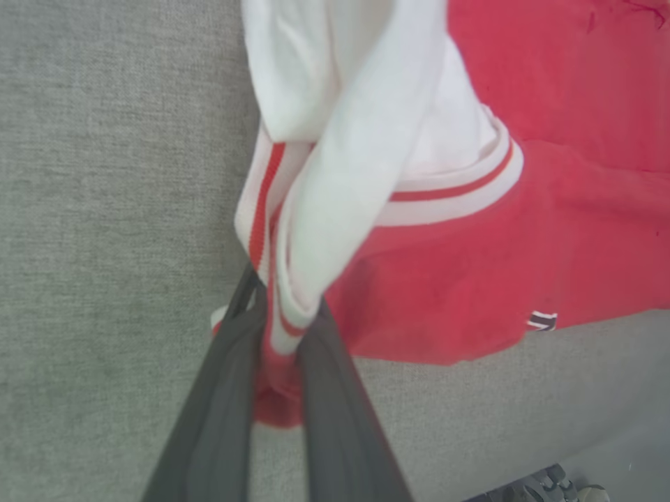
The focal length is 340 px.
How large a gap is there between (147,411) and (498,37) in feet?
0.77

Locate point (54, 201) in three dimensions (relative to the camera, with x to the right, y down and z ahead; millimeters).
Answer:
(-93, -17, 101)

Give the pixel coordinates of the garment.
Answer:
(544, 229)

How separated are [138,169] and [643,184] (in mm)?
277

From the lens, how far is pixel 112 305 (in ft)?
0.36

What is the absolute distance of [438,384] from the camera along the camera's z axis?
7.12 inches

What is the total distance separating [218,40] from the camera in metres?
0.13

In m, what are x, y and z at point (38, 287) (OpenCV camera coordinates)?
(-0.097, 0.012, 0.099)

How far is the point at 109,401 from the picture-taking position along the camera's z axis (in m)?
0.11

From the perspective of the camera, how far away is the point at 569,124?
20.8 centimetres

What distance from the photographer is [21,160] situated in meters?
0.10

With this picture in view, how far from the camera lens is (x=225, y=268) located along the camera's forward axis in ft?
0.42

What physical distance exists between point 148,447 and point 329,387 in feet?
0.32

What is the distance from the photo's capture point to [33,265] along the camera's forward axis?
0.10 m

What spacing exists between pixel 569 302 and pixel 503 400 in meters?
0.07

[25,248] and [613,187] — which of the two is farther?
[613,187]

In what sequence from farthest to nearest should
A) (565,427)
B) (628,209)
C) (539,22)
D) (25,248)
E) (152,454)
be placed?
(565,427) > (628,209) > (539,22) > (152,454) > (25,248)

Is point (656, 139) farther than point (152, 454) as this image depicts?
Yes
